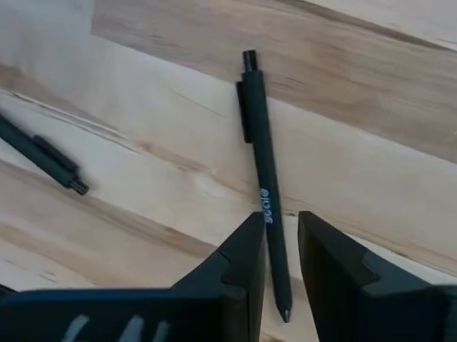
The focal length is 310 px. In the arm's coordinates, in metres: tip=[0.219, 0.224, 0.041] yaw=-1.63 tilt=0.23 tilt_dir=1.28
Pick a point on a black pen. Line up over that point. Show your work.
Black pen: at (264, 180)
Going straight down, the gripper lands at: (299, 176)
Error right in the picture ~ -0.017 m
Error up in the picture ~ -0.001 m
Picture right, in the arm's axes = (cos(yaw), sin(yaw)) = (cos(-1.63), sin(-1.63)) = (-0.059, -0.998)
Picture up, in the arm's axes = (-sin(yaw), cos(yaw)) = (0.998, -0.059)
Move = error right * picture right + error up * picture up = -0.017 * (-0.059, -0.998) + (-0.001) * (0.998, -0.059) = (0.000, 0.017) m
Goal = tip + move = (0.219, 0.224) + (0.000, 0.017) = (0.219, 0.241) m
Length of the move = sqrt(0.000**2 + 0.017**2) = 0.017 m
Lined up before the move (within 0.02 m)? 0.017 < 0.02, so yes
